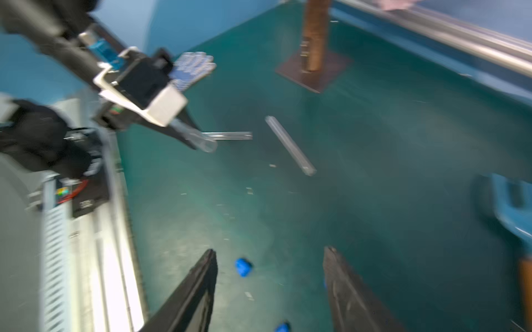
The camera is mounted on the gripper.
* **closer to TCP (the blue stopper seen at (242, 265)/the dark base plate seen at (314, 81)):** the blue stopper
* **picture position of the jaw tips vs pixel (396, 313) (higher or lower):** higher
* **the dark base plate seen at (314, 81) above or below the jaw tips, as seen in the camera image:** above
